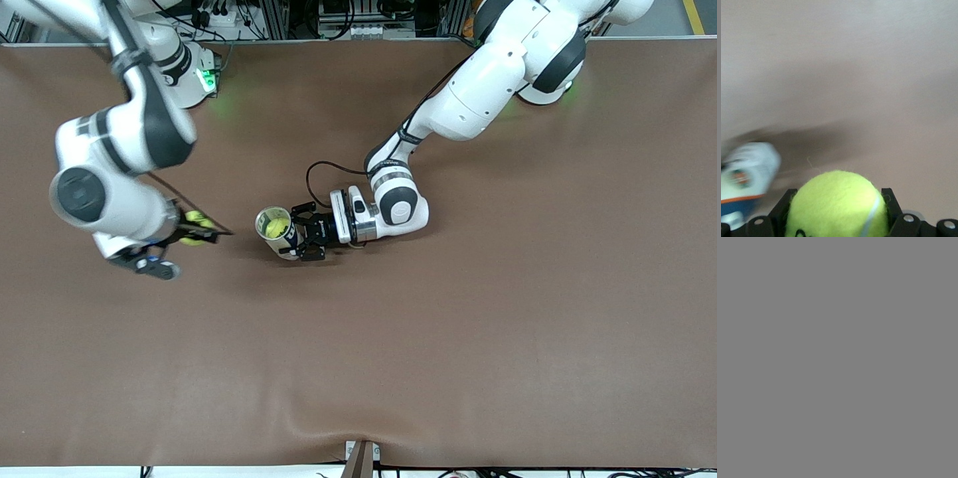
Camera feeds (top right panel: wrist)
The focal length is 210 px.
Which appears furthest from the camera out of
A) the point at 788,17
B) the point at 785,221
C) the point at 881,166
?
the point at 881,166

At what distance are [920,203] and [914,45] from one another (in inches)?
12.22

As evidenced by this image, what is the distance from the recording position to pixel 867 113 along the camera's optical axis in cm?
35.9

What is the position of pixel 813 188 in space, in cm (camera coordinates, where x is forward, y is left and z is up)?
(14.5, 1.8, -4.8)

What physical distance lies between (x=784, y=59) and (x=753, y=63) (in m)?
0.05

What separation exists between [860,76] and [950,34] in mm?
153

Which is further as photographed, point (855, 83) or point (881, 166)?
point (881, 166)

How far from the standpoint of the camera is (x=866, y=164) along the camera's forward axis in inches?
15.42

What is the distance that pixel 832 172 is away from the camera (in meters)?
0.15

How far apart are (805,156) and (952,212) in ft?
1.08

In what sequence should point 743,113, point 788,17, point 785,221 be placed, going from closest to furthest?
point 785,221 → point 788,17 → point 743,113

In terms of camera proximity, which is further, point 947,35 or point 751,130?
point 751,130

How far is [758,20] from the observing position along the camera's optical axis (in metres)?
0.31

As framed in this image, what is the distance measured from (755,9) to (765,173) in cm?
24.4

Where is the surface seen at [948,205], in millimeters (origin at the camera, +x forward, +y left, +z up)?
(425, -228, -183)

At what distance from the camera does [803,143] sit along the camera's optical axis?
0.38 meters

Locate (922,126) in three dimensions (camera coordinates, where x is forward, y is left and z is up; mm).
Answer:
(365, -148, -14)

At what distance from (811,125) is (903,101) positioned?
0.16 m

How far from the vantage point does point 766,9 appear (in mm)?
308

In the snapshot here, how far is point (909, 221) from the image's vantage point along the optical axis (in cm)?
10.6

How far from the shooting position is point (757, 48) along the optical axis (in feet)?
1.07

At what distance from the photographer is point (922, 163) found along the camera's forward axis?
15.37 inches

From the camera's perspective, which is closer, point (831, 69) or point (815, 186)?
point (815, 186)
